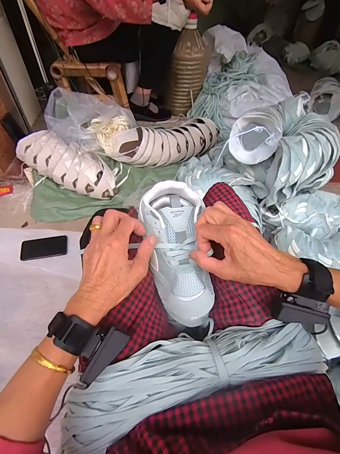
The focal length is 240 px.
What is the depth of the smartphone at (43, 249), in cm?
84.5
